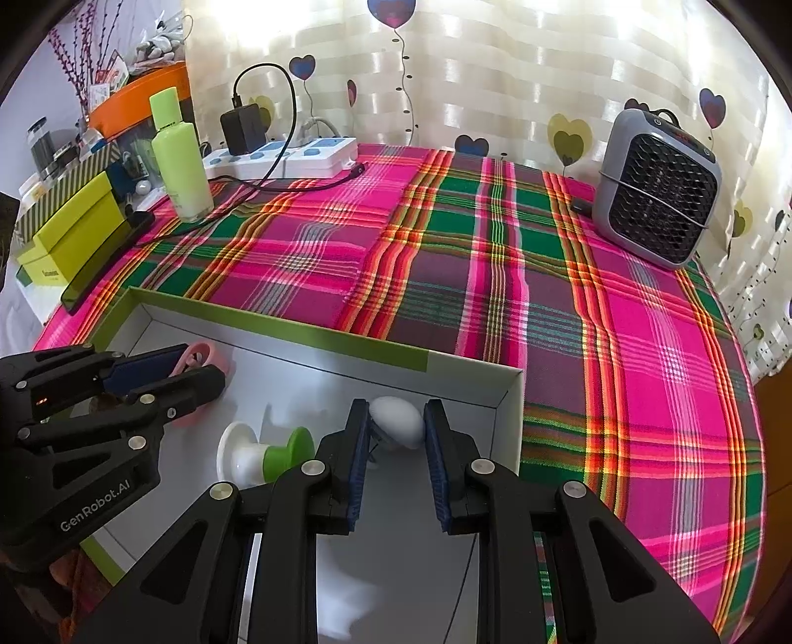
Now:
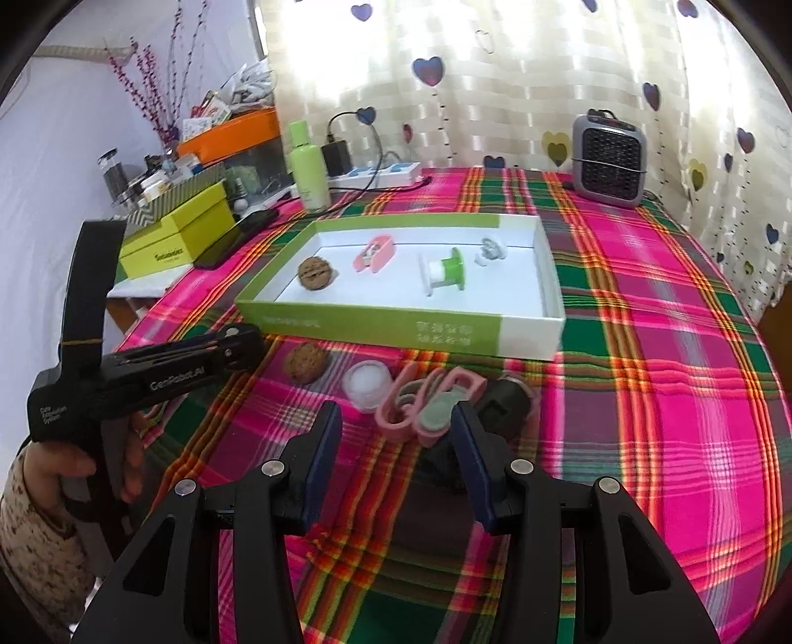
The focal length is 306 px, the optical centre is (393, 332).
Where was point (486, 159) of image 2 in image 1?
[461, 140]
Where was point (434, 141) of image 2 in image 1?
[388, 107]
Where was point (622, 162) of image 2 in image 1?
[682, 204]
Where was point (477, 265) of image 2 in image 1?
hidden
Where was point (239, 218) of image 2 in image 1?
[130, 211]
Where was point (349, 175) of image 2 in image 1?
[252, 156]
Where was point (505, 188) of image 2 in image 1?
[478, 201]
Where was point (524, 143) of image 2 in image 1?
[521, 123]
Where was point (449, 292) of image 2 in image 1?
hidden
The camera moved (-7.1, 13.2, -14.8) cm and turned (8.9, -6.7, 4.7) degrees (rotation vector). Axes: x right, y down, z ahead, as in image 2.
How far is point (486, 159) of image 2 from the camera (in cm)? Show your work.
In image 1: (461, 140)
Lens distortion: too large to triangulate
Estimated depth ≈ 50.3 cm
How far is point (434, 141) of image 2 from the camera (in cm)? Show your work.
In image 1: (388, 107)
Lens distortion: too large to triangulate
Estimated depth ≈ 52.6 cm
